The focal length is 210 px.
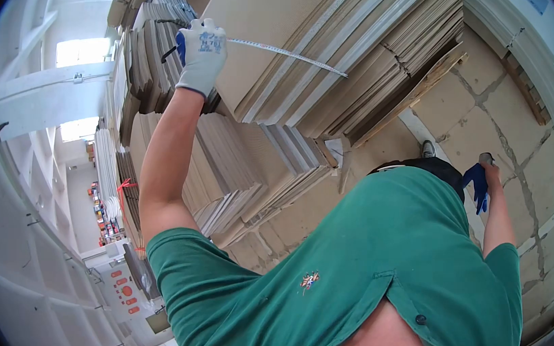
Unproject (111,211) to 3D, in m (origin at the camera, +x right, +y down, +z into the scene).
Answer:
(-1.781, 0.402, 1.700)

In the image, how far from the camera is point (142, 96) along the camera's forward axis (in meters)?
1.115

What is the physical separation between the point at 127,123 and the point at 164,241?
4.353ft

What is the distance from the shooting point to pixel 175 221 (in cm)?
25.6

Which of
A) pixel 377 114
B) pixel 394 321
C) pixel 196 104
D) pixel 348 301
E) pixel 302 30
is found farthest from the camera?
pixel 377 114

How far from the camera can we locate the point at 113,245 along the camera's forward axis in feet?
16.362

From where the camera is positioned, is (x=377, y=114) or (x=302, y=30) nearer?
(x=302, y=30)

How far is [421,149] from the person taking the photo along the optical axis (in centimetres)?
99.8

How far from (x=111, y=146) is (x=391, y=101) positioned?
2.488m

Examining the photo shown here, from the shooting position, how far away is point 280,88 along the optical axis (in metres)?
0.648

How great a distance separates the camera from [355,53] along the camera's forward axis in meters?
0.615

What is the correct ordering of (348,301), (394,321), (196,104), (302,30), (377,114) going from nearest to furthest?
(394,321), (348,301), (196,104), (302,30), (377,114)

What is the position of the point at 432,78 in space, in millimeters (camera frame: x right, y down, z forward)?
(811, -506, 796)

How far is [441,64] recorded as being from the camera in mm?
720

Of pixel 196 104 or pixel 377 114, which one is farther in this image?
pixel 377 114

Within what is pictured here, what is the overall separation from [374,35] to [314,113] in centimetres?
40.0

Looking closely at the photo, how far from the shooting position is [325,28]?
48.1 centimetres

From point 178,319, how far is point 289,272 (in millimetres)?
151

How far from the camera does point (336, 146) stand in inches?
53.18

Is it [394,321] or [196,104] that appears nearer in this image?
[394,321]

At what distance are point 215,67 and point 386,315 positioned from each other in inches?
16.22

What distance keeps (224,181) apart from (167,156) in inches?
28.21

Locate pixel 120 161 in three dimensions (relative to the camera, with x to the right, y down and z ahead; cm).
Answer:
(-84.6, -6.4, 90.2)
